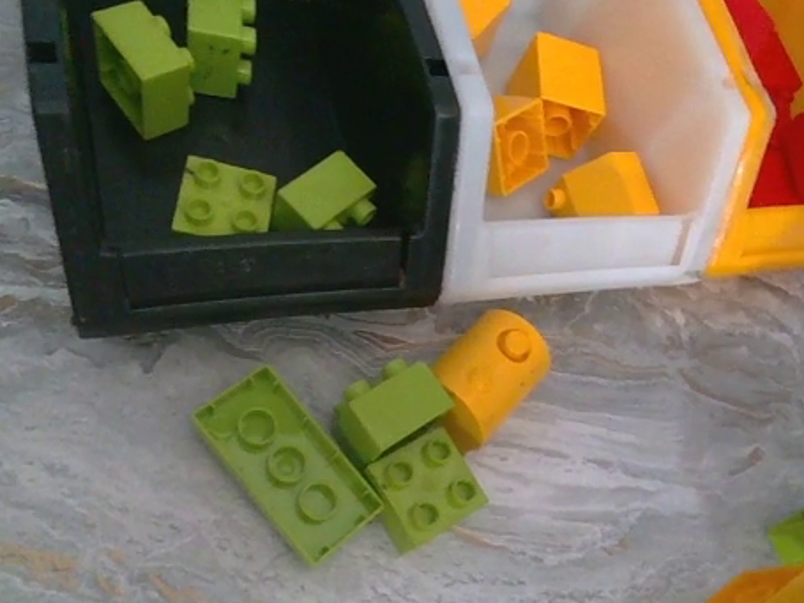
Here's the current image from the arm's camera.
The way the green plate at (285, 464) must go, vertically in the frame, to land at the orange cylinder is up.
from the camera's view, the black bin at (265, 282) is, relative to the orange cylinder, on the left.
Considering only the image's vertical axis, the way the green plate at (285, 464) lies from the black bin at (265, 282) is down.
With respect to the orange cylinder, the green plate at (285, 464) is positioned to the left in the frame.
